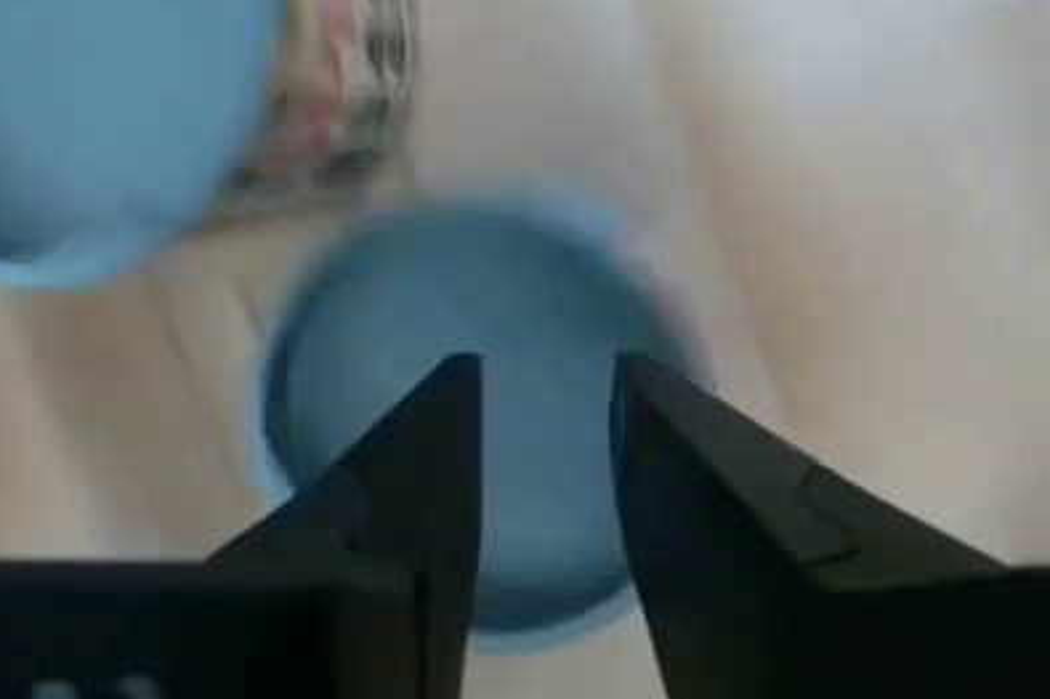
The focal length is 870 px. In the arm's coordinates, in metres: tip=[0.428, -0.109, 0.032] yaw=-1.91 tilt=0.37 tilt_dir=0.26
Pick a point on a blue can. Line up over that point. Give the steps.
Blue can: at (546, 381)
Going straight down, the gripper lands at: (579, 345)
Gap right in the picture ≈ -0.005 m
Gap up in the picture ≈ -0.006 m
Picture right, in the arm's axes = (cos(yaw), sin(yaw)) = (cos(-1.91), sin(-1.91)) = (-0.333, -0.943)
Picture up, in the arm's axes = (-sin(yaw), cos(yaw)) = (0.943, -0.333)
Move = gap right × picture right + gap up × picture up = -0.005 × (-0.333, -0.943) + (-0.006) × (0.943, -0.333) = (-0.004, 0.007) m
Goal = tip + move = (0.428, -0.109) + (-0.004, 0.007) = (0.424, -0.102) m
Length of the move = √((-0.004)² + 0.007²) = 0.008 m
Already lined up (within 0.02 m)? 0.008 < 0.02, so yes
